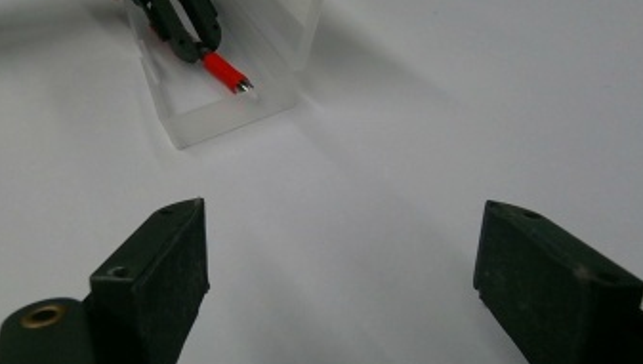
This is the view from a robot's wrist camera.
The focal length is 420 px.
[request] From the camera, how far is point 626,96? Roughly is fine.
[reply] From the lens, point 626,96 is about 200 millimetres away.
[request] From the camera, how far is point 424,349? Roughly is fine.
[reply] From the lens, point 424,349 is about 132 millimetres away.
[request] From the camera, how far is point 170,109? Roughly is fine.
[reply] From the lens, point 170,109 is about 233 millimetres away.
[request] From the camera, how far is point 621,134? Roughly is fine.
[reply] From the lens, point 621,134 is about 185 millimetres away.
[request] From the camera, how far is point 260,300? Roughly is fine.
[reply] From the lens, point 260,300 is about 149 millimetres away.
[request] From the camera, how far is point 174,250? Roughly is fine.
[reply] From the lens, point 174,250 is about 78 millimetres away.
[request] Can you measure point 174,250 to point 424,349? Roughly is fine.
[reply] Between point 174,250 and point 424,349, the distance is 91 millimetres.
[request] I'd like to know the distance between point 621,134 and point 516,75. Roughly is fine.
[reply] The distance from point 621,134 to point 516,75 is 57 millimetres.
